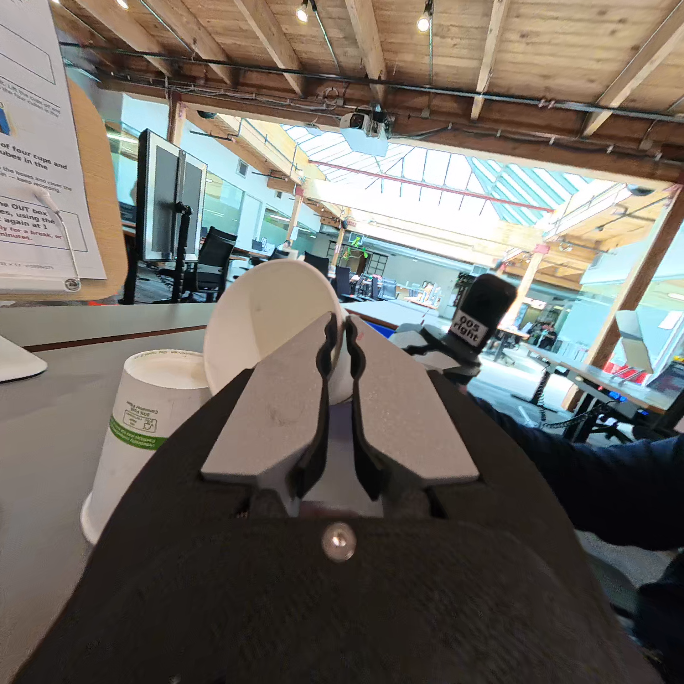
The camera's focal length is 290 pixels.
Point (x=117, y=380) and point (x=649, y=31): which one is nearer to the camera?
=> Point (x=117, y=380).
How much is the distance from point (x=117, y=380) to point (x=74, y=416) in cm? Say it as you would aloud.
=> Eight centimetres.
Along the viewing direction, how far away is point (x=18, y=120) in cm? Say it as you would aloud.
=> Twenty-six centimetres.
Work out how much farther point (x=621, y=324) lies from the camera than point (x=74, y=416) does. I need it in cm. Say it as you would aloud.
=> One hundred ninety-five centimetres.
